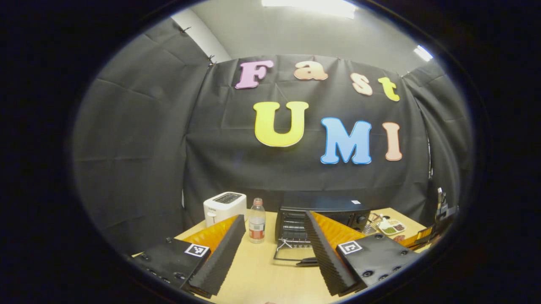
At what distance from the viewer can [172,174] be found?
697mm

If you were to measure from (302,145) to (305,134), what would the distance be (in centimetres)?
8.0

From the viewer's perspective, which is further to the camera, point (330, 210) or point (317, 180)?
point (317, 180)

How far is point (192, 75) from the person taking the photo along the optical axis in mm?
820

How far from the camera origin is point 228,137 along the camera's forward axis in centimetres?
85.4

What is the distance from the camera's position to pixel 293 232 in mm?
478

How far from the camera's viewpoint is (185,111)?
80.6 cm

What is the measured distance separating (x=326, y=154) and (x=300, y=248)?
1.992 ft

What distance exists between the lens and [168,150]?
0.68 meters

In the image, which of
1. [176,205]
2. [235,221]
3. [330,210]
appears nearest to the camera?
[235,221]

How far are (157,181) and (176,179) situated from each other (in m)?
0.16

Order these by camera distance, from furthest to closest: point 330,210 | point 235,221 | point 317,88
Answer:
point 317,88 → point 330,210 → point 235,221

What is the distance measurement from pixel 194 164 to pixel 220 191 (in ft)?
0.97

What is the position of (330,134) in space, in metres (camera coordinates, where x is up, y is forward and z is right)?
(0.149, 0.778, 0.376)

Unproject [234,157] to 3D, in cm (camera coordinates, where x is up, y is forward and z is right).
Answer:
(-2.0, 84.3, -23.3)

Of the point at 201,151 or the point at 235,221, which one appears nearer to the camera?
the point at 235,221

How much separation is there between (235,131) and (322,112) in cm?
59.0

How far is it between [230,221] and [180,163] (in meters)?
0.87

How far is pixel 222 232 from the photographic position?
9.8cm

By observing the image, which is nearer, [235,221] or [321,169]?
[235,221]

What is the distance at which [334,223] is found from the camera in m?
0.10

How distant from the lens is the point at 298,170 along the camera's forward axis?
79.1 centimetres

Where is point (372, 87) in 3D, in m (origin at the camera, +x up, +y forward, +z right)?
(0.641, 0.748, 0.849)
